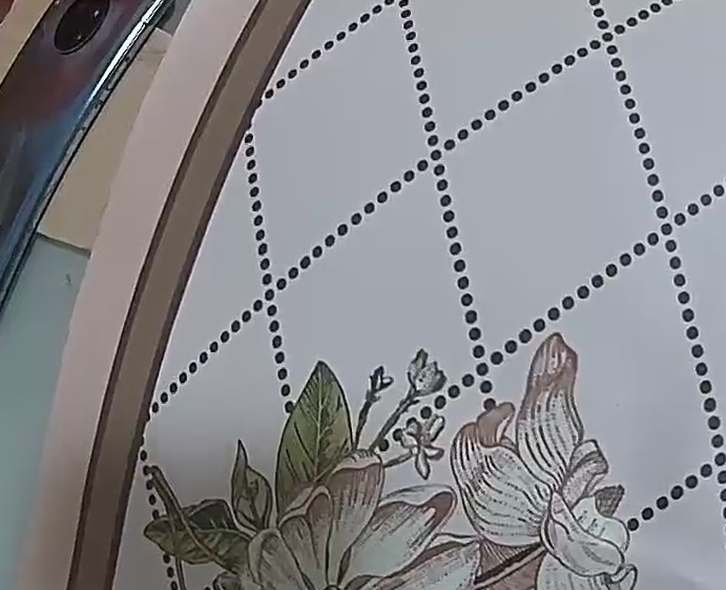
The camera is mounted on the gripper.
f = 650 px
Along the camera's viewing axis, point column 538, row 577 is 16 cm out.
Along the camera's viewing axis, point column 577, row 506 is 16 cm out.
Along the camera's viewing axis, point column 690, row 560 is 14 cm out.
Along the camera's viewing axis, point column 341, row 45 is 20 cm out.
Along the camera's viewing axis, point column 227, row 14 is 22 cm out.
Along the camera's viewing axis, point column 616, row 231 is 17 cm out.
